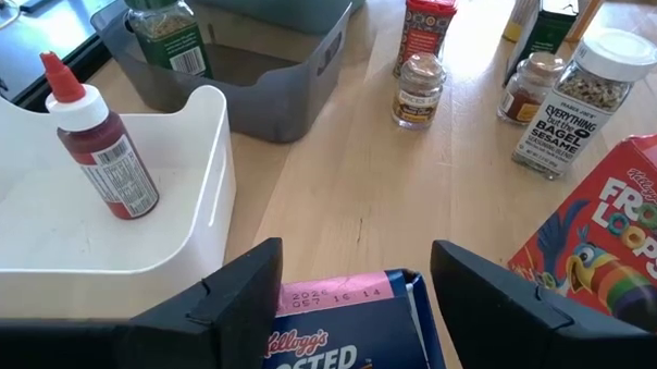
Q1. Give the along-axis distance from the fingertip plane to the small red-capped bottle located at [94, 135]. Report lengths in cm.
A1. 10.6 centimeters

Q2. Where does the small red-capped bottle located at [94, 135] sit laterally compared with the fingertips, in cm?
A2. Left by 14.4 centimeters

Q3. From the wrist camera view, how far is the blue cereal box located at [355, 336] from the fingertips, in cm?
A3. 2.5 centimeters

